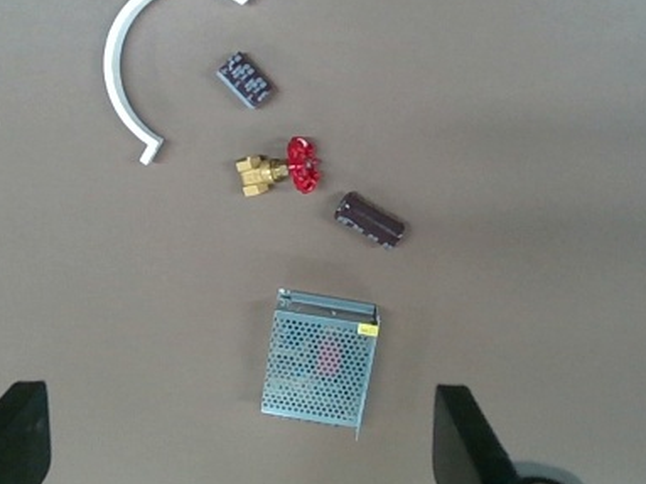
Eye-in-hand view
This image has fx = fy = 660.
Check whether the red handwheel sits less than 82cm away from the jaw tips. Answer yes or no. yes
